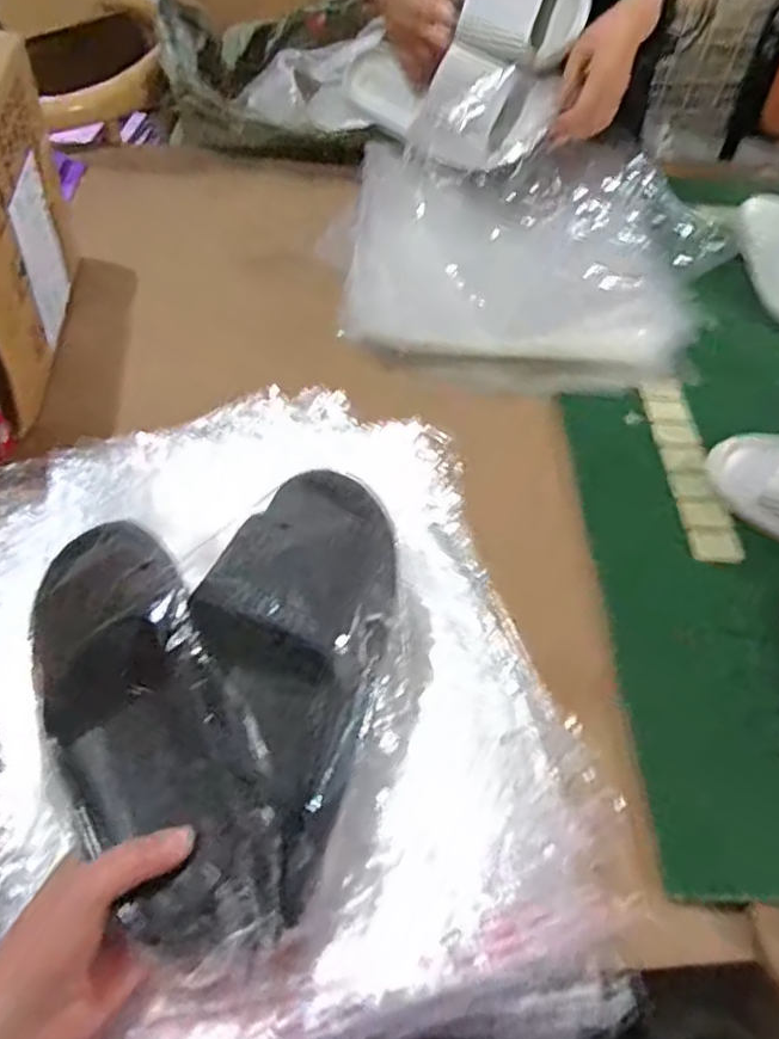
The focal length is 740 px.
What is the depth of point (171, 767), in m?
0.394
